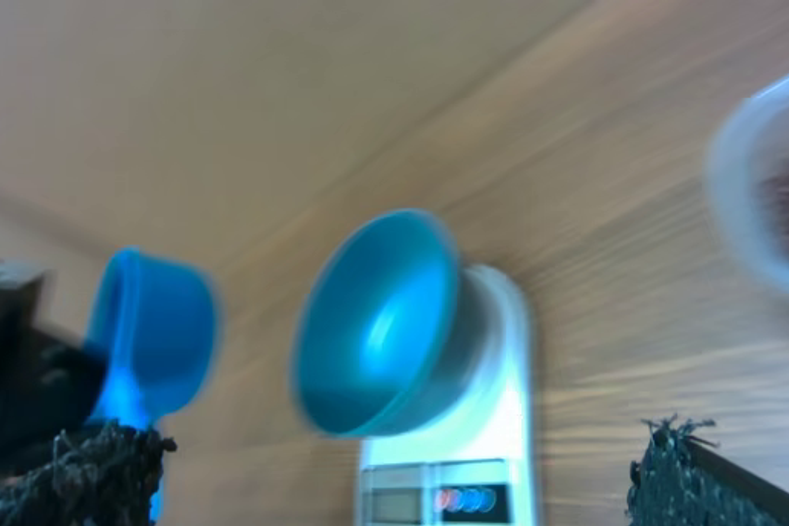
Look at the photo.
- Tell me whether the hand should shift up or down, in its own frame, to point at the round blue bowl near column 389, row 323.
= down
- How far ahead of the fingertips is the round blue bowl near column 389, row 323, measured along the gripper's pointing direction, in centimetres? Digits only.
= 29.4
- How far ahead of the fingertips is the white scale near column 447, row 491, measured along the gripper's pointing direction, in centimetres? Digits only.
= 17.1
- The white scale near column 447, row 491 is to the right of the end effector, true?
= Yes
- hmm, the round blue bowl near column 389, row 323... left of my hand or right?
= left
